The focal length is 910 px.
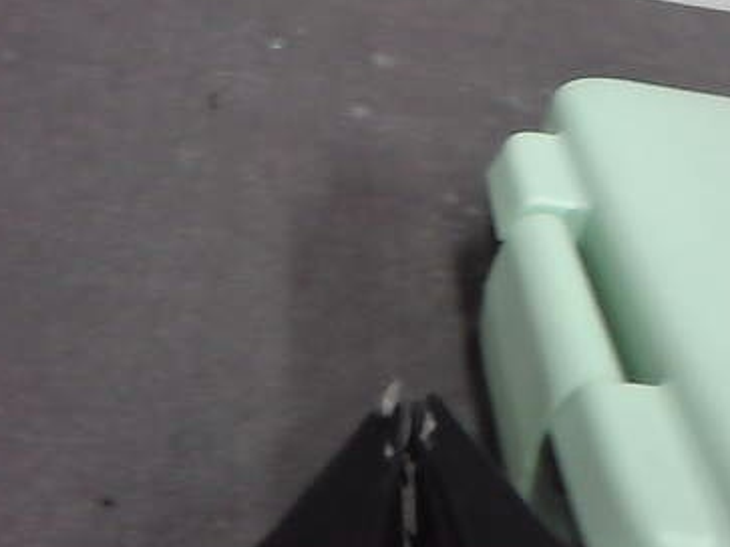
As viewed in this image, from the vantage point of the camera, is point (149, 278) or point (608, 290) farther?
point (149, 278)

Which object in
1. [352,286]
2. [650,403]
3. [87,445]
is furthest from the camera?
[352,286]

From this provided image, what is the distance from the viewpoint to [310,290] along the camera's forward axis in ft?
1.160

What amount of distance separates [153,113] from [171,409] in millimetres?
190

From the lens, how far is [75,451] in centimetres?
27.8

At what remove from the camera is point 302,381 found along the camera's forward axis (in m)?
0.315

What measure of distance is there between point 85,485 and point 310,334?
0.096 meters

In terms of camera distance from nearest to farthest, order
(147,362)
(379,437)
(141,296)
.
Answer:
1. (379,437)
2. (147,362)
3. (141,296)

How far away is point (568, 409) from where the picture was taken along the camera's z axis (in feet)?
0.747

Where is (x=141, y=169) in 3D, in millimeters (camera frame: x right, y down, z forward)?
(-97, -45, 399)

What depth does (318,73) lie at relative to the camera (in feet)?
1.654

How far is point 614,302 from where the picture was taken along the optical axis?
259 mm

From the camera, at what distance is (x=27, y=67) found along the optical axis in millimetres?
451

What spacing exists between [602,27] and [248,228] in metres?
0.383

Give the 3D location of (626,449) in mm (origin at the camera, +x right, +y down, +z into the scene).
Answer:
(59, 40, 207)

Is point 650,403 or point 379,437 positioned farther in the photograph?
point 650,403

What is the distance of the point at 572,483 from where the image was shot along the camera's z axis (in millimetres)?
219

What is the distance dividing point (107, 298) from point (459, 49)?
0.316 metres

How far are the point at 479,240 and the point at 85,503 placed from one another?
0.663ft

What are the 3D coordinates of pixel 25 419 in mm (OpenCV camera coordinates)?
(-101, 43, 284)

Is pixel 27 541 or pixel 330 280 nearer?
pixel 27 541

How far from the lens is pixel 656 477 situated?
0.658 ft

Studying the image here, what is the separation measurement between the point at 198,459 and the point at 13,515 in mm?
52
